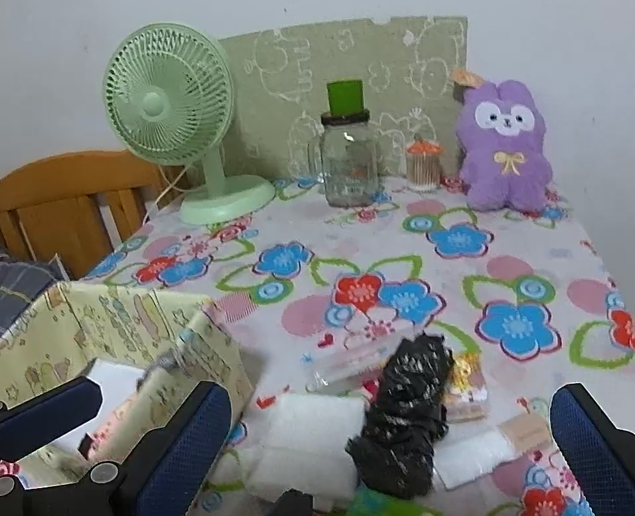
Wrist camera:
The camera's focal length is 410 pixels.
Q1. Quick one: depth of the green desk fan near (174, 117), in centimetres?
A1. 52.7 cm

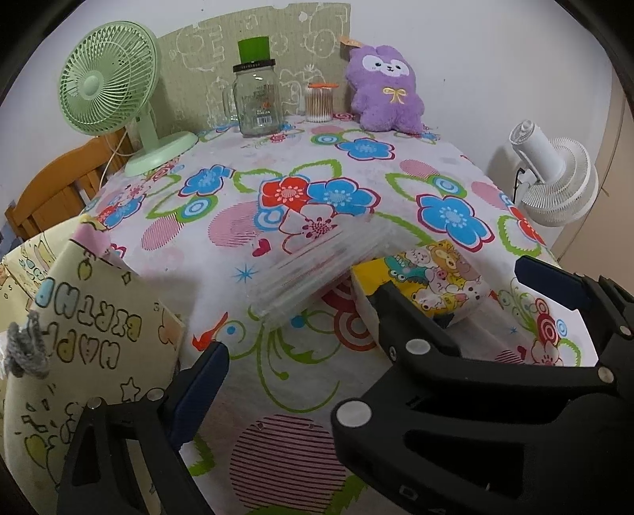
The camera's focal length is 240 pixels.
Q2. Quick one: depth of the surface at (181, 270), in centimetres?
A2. 17.5 cm

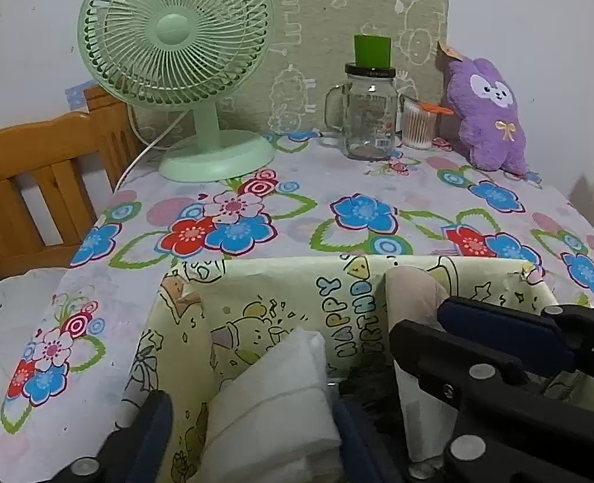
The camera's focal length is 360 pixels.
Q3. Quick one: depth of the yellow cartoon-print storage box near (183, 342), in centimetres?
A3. 15.3 cm

